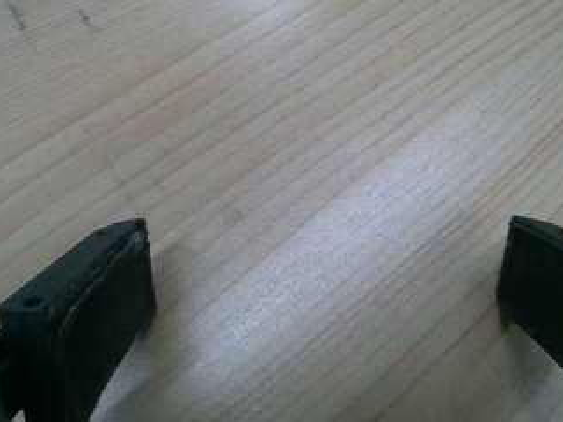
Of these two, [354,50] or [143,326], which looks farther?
[354,50]

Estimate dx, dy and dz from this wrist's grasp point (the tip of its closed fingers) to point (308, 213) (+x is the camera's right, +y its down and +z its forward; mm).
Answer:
(-2, -7, -3)

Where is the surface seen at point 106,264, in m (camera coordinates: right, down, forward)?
(-0.032, 0.010, 0.071)

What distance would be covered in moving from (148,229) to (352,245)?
0.058 metres

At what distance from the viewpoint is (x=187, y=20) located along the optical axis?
14.5 centimetres

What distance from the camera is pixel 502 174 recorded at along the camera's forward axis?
113mm

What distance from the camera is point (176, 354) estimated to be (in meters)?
0.097

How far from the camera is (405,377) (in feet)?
0.303

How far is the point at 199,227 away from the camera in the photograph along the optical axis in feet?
0.362

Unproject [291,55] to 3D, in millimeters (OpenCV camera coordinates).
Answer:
(3, -55, 136)

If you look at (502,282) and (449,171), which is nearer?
(502,282)

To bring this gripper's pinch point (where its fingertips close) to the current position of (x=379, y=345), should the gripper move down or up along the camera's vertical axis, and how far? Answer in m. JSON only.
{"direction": "down", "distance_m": 0.026}

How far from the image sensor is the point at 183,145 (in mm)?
122

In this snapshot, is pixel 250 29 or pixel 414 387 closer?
pixel 414 387

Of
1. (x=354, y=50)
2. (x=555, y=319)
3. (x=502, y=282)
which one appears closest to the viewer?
(x=555, y=319)

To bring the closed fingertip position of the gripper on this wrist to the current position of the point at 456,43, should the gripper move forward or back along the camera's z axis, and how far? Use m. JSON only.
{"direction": "forward", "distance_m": 0.022}

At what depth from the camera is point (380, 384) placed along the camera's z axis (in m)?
0.092

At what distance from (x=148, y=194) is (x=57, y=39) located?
8.0cm

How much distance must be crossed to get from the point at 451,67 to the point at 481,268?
0.071 metres

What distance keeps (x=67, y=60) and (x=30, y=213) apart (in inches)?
2.40

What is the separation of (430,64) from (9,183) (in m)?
0.144

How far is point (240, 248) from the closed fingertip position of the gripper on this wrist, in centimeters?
2.3

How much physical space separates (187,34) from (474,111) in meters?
0.105

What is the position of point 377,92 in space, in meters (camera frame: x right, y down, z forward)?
(0.032, -0.040, 0.128)

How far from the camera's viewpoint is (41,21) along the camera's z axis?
148 mm

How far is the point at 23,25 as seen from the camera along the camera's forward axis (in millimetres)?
148

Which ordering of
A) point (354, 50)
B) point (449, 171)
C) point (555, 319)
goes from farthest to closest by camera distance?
point (354, 50) > point (449, 171) > point (555, 319)
